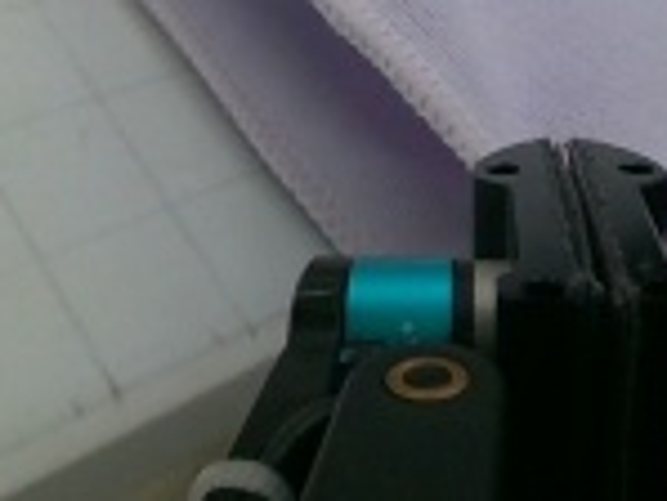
If I drew a straight line from the spot at pixel (127, 190) to the spot at pixel (346, 78), how long would it be in inches?

1.6 in

Find the distance between the spot at pixel (378, 427) and the camera. (Unit: inches)

2.6 in

I want the depth gap: how far behind the spot at pixel (619, 454) is the spot at pixel (346, 78) in inches?

3.4 in

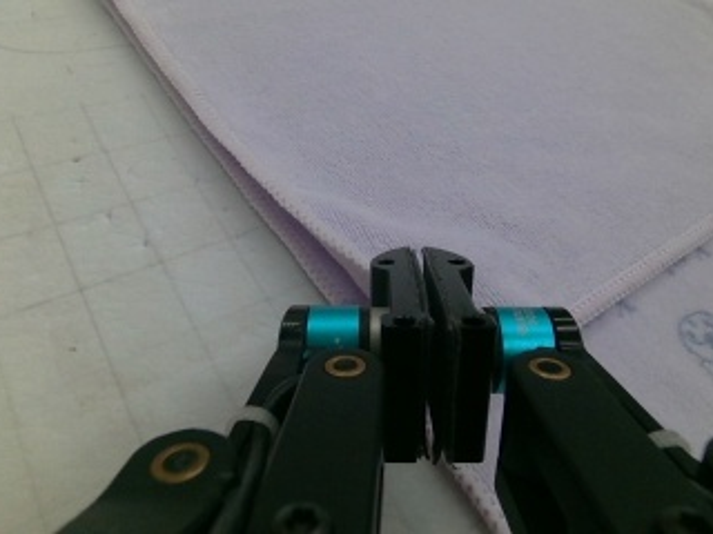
If I drew a straight line from the spot at pixel (547, 212) to the gridded mat @ (41, 248), how long would it be in inches?

6.3 in

Find the distance between the gridded mat @ (41, 248) and the camera. (Unit: inches)

5.1 in

I want the depth gap: how far behind the spot at pixel (230, 392) is the spot at pixel (477, 210) in inches?

2.1 in

